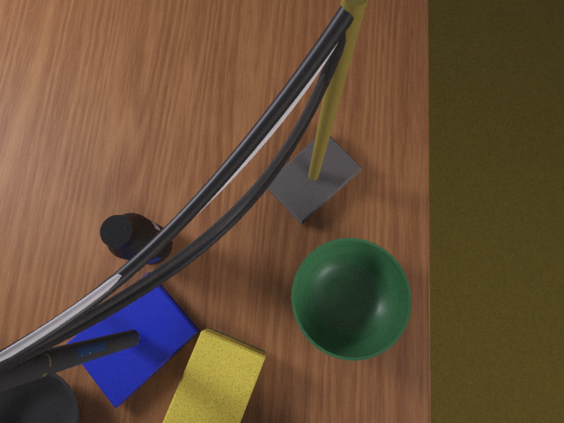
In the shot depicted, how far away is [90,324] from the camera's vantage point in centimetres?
26.5

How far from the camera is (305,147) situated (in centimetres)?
46.4

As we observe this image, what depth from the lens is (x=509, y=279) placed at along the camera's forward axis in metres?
1.238

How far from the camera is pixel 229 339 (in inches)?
16.10

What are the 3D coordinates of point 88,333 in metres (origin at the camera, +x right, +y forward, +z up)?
(-0.208, 0.420, -0.131)

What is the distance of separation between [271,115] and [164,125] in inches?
12.14

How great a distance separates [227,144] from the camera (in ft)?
1.574

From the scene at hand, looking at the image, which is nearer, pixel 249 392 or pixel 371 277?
pixel 249 392

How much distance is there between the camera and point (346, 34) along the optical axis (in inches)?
7.87

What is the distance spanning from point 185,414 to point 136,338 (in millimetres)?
91

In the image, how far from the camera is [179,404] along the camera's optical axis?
0.388m

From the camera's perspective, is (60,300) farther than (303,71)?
Yes

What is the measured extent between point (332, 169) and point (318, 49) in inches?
10.40

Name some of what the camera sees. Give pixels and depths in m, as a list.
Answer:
- bottle (131,236): 0.357 m

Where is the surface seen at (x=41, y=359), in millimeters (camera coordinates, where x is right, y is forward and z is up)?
(-155, 252, -96)

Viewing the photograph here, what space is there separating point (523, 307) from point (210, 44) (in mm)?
1222

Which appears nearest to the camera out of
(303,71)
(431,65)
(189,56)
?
(303,71)

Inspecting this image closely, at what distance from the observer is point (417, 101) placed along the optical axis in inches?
19.26
